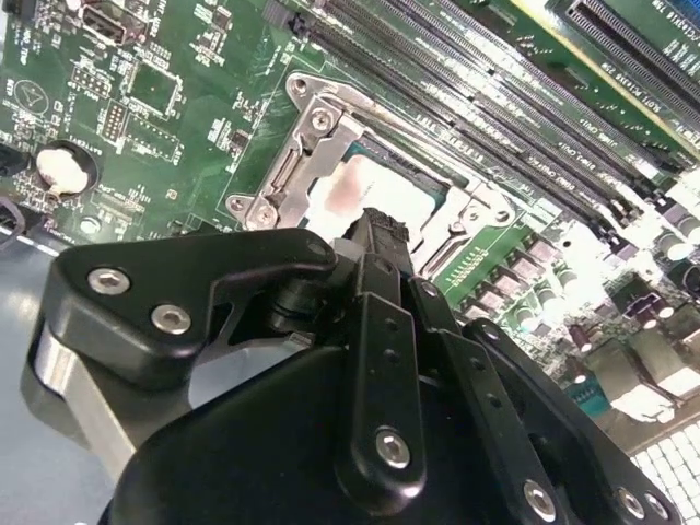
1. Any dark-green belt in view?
no
